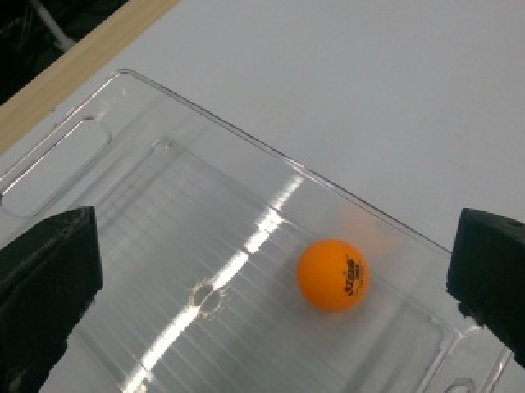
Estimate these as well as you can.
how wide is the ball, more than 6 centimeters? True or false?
false
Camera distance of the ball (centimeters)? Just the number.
18.2
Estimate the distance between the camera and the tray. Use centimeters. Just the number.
29.4
